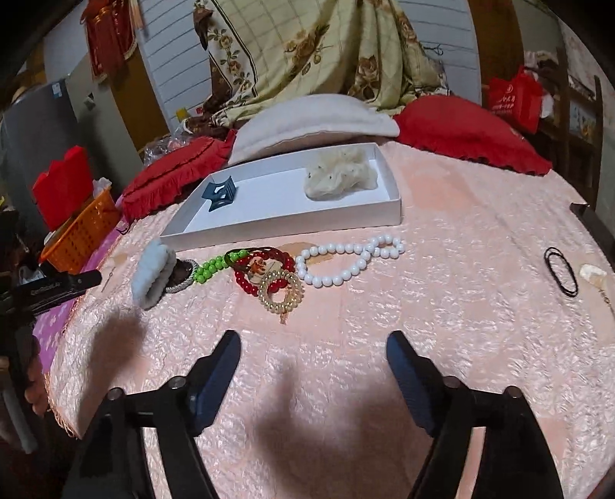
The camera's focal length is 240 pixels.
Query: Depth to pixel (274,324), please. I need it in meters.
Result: About 0.20 m
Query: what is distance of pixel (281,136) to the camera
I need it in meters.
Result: About 0.44 m
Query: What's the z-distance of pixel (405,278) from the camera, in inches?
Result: About 8 in
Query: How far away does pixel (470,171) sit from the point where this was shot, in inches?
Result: About 12 in
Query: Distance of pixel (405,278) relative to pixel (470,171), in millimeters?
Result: About 276 mm
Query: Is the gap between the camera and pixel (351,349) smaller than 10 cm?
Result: No
